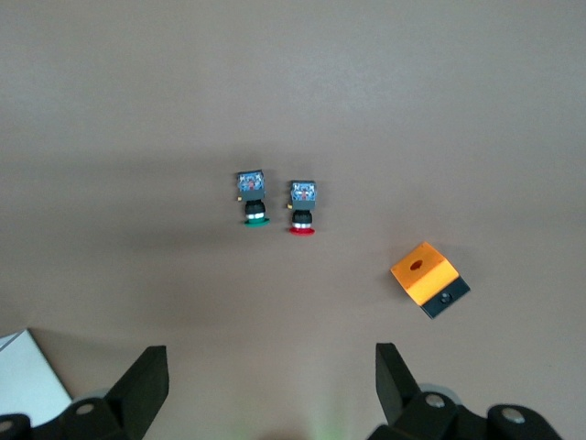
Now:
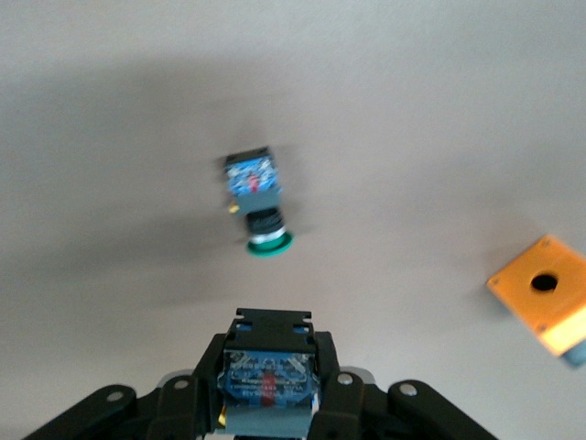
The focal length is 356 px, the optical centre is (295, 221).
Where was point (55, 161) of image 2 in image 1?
[151, 165]
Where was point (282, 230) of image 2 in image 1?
[263, 215]
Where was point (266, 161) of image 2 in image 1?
[259, 174]
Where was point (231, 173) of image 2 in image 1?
[240, 178]
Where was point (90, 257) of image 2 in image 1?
[155, 221]
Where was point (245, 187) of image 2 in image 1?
[247, 186]
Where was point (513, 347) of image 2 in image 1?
[414, 324]
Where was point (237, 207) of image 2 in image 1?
[241, 198]
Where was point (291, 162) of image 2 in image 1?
[273, 179]
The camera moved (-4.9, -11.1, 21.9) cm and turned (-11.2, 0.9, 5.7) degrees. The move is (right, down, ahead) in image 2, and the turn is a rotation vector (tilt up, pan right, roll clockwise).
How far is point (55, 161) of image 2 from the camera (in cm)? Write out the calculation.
In image 1: (151, 165)
Lens distortion: small
Without the rotation = (151, 165) rotated by (11.2, -0.9, -5.7) degrees = (129, 106)
Shift in x = 129 - 55 = 74 px
Pixels from centre = 129 - 295 = -166 px
Depth = (focal length * move right - pixels from centre * move ahead) / shift = (356 * (-4.9) - (-166) * 21.9) / 74 = (-1744.4 - (-3635.4)) / 74 = 1891 / 74 = 25.6 cm
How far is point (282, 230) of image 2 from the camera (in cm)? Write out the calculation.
In image 1: (263, 215)
Lens distortion: small
Without the rotation = (263, 215) rotated by (11.2, -0.9, -5.7) degrees = (253, 148)
Shift in y = 148 - 230 = -82 px
Pixels from centre = 148 - 221 = -73 px
Depth = (focal length * move down - pixels from centre * move ahead) / shift = (356 * (-11.1) - (-73) * 21.9) / (-82) = (-3951.6 - (-1598.7)) / (-82) = -2352.9 / (-82) = 28.7 cm
